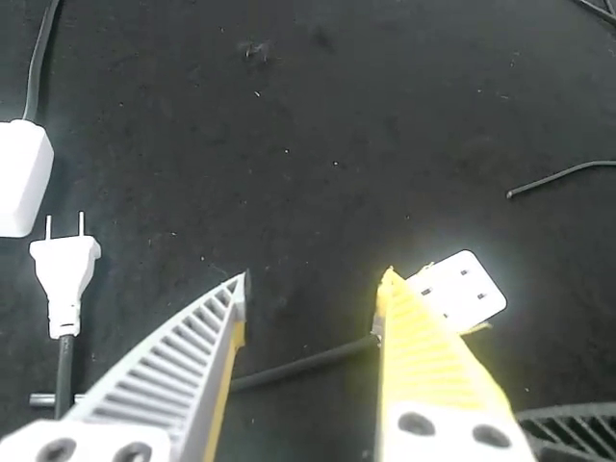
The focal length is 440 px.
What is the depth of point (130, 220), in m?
0.206
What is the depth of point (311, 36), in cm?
29.8
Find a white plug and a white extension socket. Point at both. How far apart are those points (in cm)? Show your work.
White plug: at (64, 259), depth ≈ 17.4 cm
White extension socket: at (26, 151), depth ≈ 19.3 cm
Difference across the image ≈ 5.3 cm
Depth difference = 19.3 - 17.4 = 1.9 cm
Distance = sqrt(difference across the image^2 + depth difference^2) = sqrt(5.3^2 + 1.9^2) = 5.6 cm
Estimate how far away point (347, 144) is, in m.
0.250
